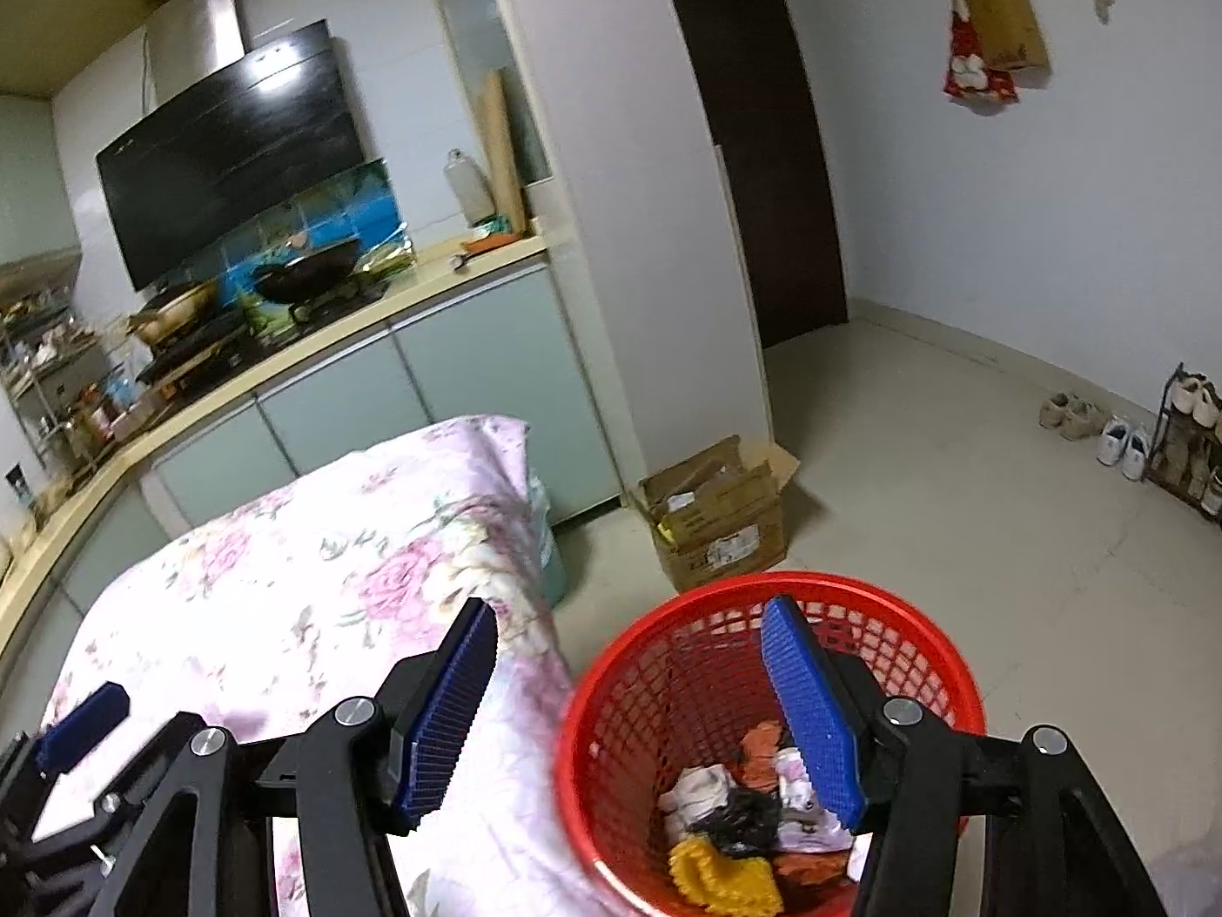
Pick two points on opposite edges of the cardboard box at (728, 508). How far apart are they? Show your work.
True size: about 29.0 cm
Endpoints: (651, 537), (782, 489)
Size in pixels = sqrt((782 - 651)^2 + (537 - 489)^2) = 140 px
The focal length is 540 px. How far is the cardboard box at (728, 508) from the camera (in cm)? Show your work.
Depth = focal length * true size / size in pixels = 540 * 29.0 / 140 = 111.9 cm
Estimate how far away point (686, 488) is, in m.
1.176
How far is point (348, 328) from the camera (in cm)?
102.6
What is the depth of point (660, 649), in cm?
29.8
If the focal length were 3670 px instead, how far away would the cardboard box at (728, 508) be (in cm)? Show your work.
Depth = focal length * true size / size in pixels = 3670 * 29.0 / 140 = 760.2 cm
